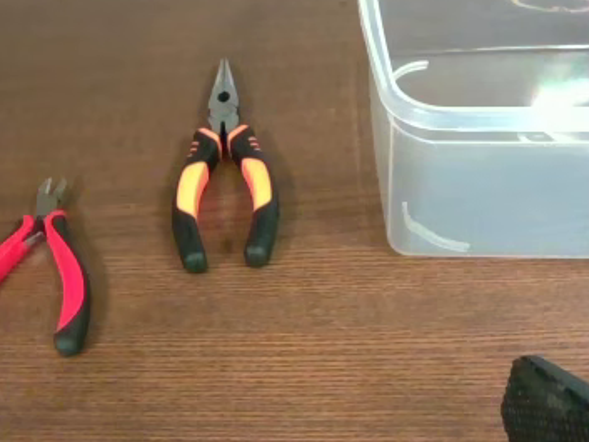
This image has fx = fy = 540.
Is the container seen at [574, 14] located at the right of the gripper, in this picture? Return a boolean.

True

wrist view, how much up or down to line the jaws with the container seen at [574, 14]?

Roughly 29 millimetres up.

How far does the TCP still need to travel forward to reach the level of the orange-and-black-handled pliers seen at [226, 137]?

225 millimetres forward.

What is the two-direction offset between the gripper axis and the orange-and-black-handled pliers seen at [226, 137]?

Go 15 millimetres left and 35 millimetres down.

